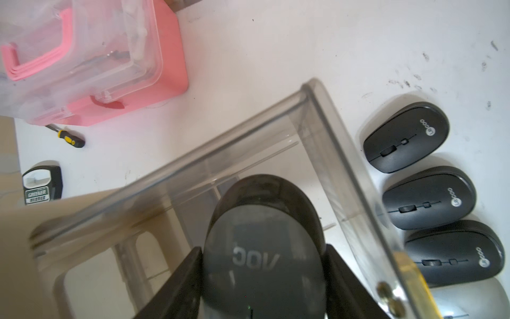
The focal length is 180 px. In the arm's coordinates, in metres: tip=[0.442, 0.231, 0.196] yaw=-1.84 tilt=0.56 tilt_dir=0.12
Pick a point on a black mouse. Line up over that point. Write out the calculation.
Black mouse: at (457, 253)
Going straight down, the gripper lands at: (258, 259)
Gap right in the picture ≈ 0.194 m
Gap up in the picture ≈ -0.044 m (measured parallel to the ground, though from here the point appears above the landing spot)
Picture right, in the arm's axes = (cos(yaw), sin(yaw)) = (cos(-1.84), sin(-1.84)) = (-0.266, -0.964)
Picture up, in the arm's axes = (-sin(yaw), cos(yaw)) = (0.964, -0.266)
Move = gap right × picture right + gap up × picture up = 0.194 × (-0.266, -0.964) + (-0.044) × (0.964, -0.266) = (-0.094, -0.175) m
Target = tip + move = (0.442, 0.231) + (-0.094, -0.175) = (0.348, 0.056) m
Length of the move = √((-0.094)² + (-0.175)²) = 0.199 m
Lined up before moving (within 0.02 m)? 0.199 ≥ 0.02, so no
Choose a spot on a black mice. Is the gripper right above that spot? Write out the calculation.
Black mice: at (413, 133)
Going straight down, the gripper lands at: (258, 259)
Gap right in the picture ≈ 0.151 m
Gap up in the picture ≈ 0.083 m
Picture right, in the arm's axes = (cos(yaw), sin(yaw)) = (cos(-1.84), sin(-1.84)) = (-0.266, -0.964)
Picture up, in the arm's axes = (-sin(yaw), cos(yaw)) = (0.964, -0.266)
Move = gap right × picture right + gap up × picture up = 0.151 × (-0.266, -0.964) + 0.083 × (0.964, -0.266) = (0.040, -0.168) m
Target = tip + move = (0.442, 0.231) + (0.040, -0.168) = (0.482, 0.063) m
Length of the move = √(0.040² + (-0.168)²) = 0.173 m
Lined up (within 0.02 m)? 0.173 ≥ 0.02, so no
